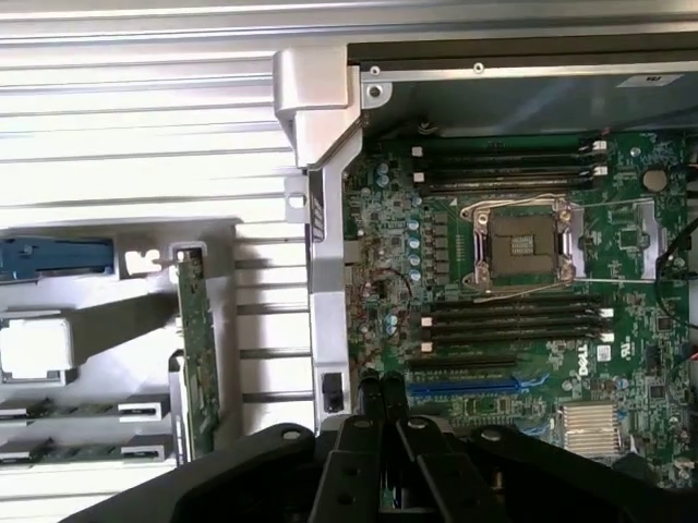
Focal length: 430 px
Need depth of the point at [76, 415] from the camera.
36.1 centimeters
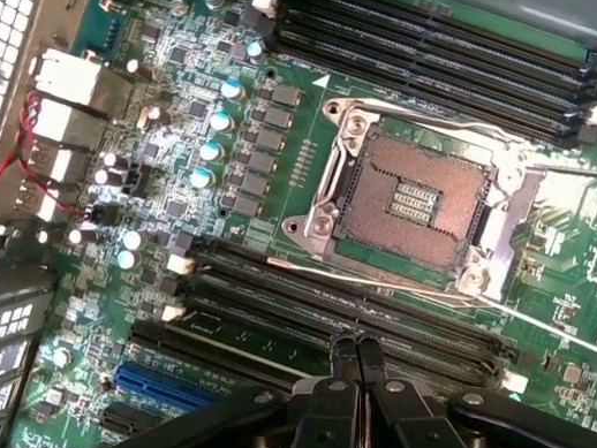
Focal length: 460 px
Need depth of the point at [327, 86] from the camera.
20.1 centimeters
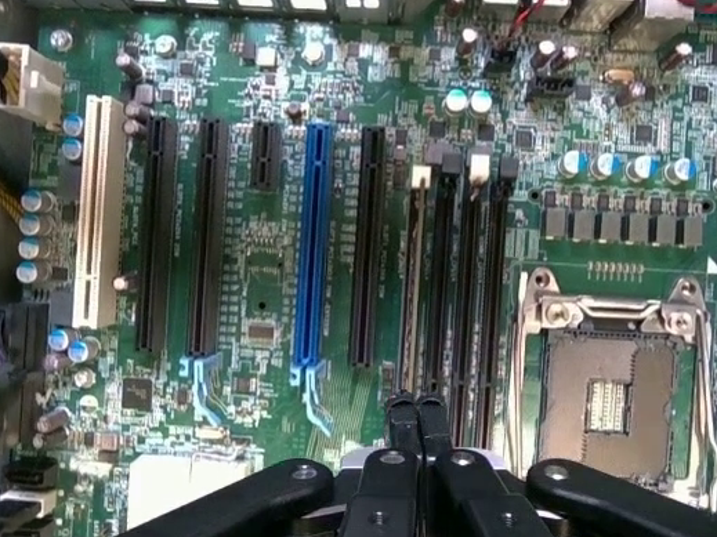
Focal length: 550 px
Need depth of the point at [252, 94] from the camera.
21.2 centimeters
